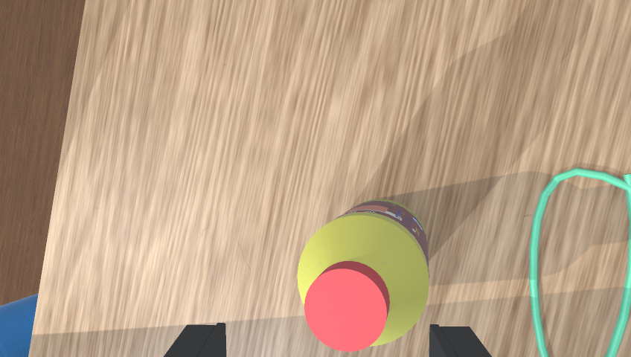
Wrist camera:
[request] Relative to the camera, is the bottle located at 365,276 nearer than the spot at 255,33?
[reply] Yes.
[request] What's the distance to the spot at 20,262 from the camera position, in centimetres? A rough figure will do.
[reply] Depth: 135 centimetres.
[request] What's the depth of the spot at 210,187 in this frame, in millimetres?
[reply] 314 millimetres, roughly.
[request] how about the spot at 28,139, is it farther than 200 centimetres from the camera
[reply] No.
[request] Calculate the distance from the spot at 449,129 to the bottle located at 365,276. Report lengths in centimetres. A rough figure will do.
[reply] About 15 centimetres, straight-line.
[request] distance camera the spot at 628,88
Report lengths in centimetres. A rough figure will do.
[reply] 25 centimetres.
